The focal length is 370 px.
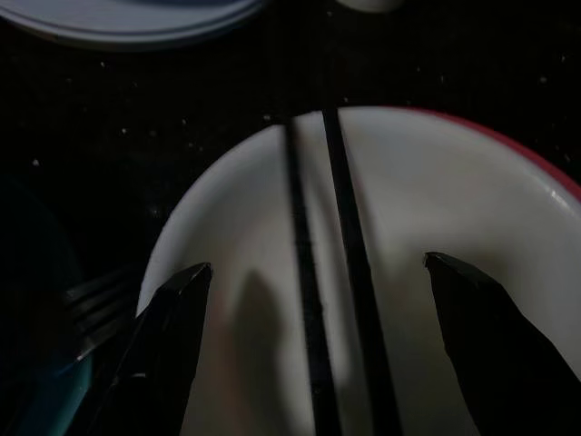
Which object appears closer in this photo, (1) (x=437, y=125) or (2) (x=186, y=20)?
(1) (x=437, y=125)

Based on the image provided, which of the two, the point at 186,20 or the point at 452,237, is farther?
the point at 186,20

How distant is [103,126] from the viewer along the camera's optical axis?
174 millimetres

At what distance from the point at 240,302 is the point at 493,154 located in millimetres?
103

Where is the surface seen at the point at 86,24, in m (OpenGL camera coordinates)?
(-0.104, 0.094, -0.184)

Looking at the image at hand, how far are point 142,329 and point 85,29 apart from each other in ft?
0.571

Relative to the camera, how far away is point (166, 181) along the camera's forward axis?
6.40 inches

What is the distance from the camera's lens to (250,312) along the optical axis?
127 millimetres

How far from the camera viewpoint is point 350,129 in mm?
137

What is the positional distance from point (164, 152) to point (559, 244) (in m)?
0.161

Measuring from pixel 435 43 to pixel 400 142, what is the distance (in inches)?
5.17

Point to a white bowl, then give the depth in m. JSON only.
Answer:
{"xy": [427, 209], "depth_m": 0.145}

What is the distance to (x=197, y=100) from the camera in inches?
7.39

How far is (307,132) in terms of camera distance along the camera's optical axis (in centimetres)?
13.6

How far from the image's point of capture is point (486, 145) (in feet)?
0.428

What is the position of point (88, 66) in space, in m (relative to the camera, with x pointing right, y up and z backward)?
(-0.106, 0.074, -0.190)

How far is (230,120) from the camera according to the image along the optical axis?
0.183 metres
